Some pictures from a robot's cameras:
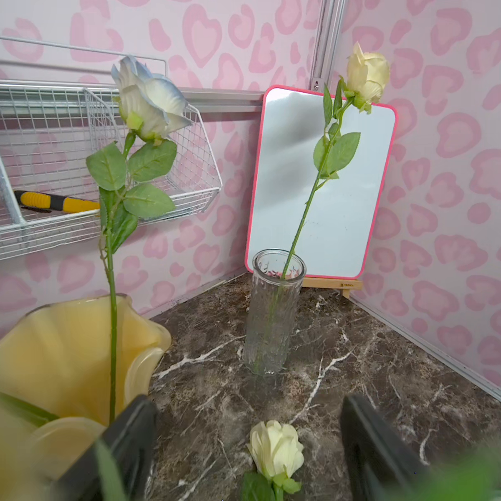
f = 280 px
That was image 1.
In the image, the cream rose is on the right.
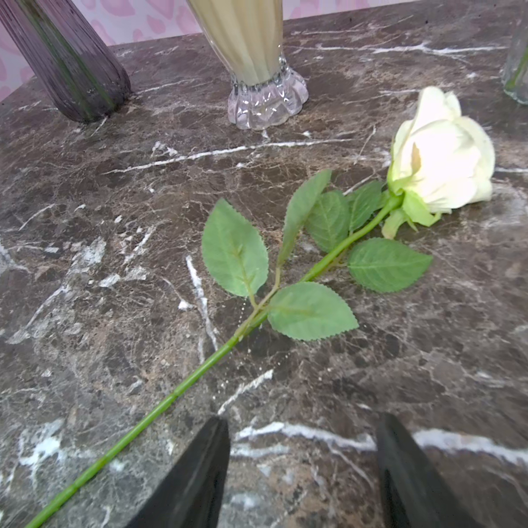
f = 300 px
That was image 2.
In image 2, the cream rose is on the right.
